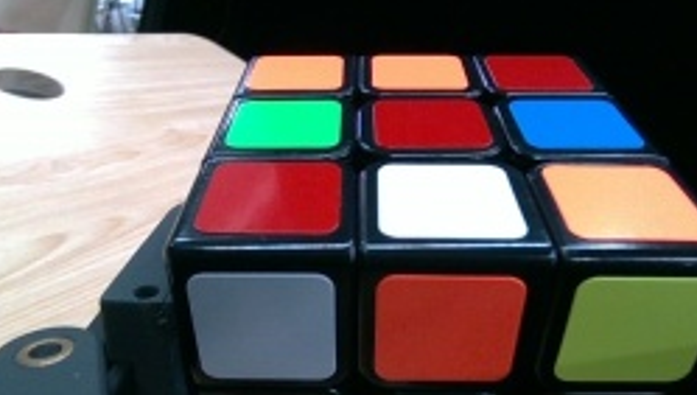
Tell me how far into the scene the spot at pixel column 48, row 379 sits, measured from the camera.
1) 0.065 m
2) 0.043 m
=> 1)
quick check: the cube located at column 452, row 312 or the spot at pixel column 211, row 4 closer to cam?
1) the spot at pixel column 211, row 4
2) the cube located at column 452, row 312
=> 2)
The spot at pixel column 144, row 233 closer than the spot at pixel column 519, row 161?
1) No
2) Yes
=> 1)
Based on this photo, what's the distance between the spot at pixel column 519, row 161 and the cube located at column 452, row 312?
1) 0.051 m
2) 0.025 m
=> 2)
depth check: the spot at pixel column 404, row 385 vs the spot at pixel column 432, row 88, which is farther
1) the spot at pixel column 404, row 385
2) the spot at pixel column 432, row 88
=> 2)
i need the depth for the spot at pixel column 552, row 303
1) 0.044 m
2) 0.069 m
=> 2)
